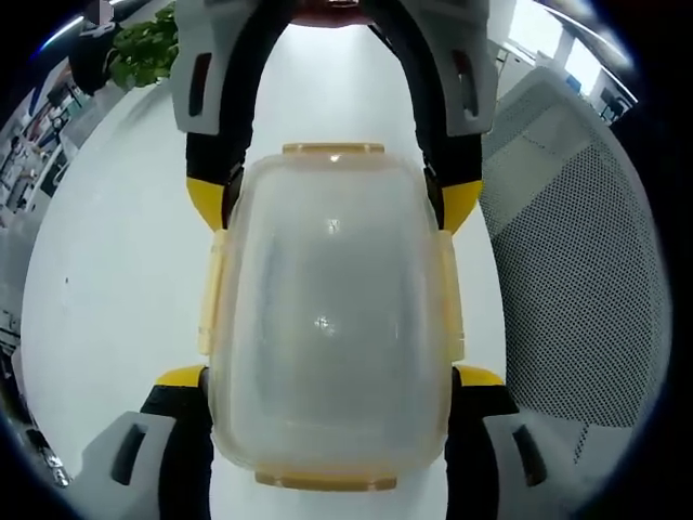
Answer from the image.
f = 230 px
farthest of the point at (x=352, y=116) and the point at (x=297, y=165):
The point at (x=352, y=116).
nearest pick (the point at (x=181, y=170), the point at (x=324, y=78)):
The point at (x=181, y=170).
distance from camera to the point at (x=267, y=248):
14.4 cm.
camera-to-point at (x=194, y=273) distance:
17.2 cm.
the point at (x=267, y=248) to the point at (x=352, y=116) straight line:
21.1 cm.
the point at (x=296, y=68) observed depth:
31.5 cm.
